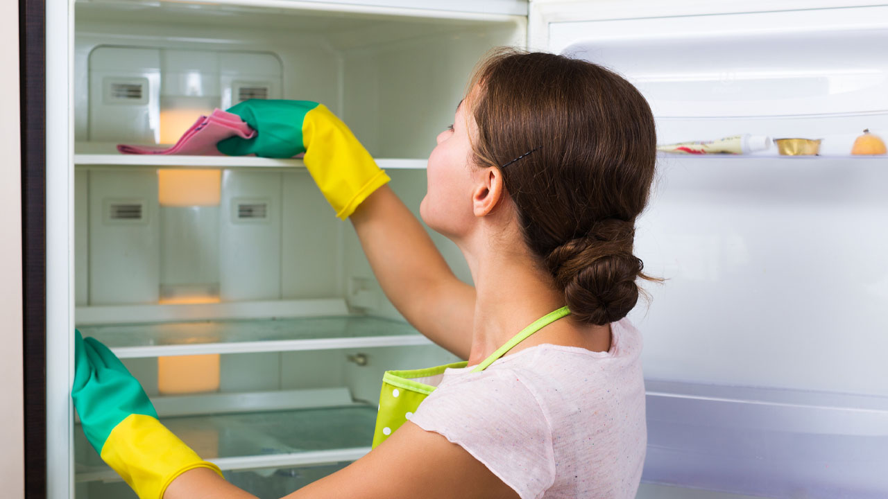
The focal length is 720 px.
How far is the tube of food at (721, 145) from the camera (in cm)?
114.2
